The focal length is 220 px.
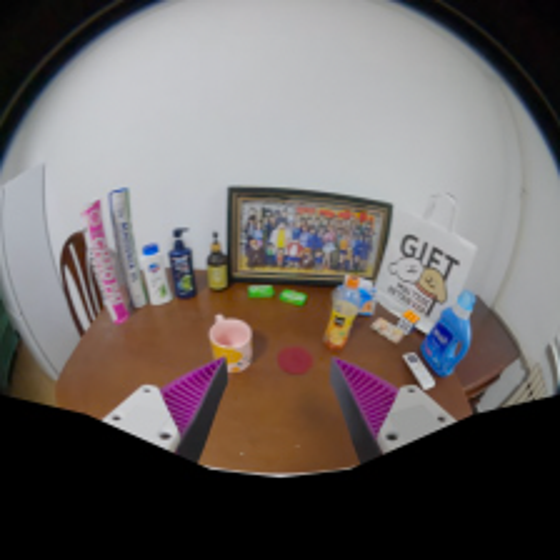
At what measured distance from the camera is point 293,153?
0.701m

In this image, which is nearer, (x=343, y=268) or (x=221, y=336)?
(x=221, y=336)

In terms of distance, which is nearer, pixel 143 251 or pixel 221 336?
pixel 221 336

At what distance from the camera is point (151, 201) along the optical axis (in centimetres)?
73.5

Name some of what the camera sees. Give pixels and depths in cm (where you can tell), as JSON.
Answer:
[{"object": "small magenta disc", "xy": [293, 361], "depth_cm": 52.9}, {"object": "blue cap", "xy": [346, 296], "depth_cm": 49.4}, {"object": "small dark bottle", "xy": [218, 263], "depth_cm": 71.1}, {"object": "small pink plastic cup", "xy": [231, 341]}, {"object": "round brown wooden table", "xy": [276, 396], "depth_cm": 43.7}, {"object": "green block", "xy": [298, 298], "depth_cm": 73.8}]

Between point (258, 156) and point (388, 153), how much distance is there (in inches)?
20.64

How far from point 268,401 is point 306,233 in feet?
1.891

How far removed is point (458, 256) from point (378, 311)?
360 millimetres

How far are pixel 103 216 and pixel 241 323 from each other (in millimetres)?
876

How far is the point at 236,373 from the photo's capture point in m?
0.483

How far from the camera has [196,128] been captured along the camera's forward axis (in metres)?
0.618

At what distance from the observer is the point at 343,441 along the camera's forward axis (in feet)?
1.104

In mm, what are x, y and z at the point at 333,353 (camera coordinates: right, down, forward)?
(142, 204, 558)

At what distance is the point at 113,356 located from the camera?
17.44 inches

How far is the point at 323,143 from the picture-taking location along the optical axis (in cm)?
68.5

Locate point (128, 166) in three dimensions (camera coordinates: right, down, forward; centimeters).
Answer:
(-63.7, -47.0, 64.4)

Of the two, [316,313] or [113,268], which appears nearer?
[113,268]

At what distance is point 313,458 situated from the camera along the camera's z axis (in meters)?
0.304
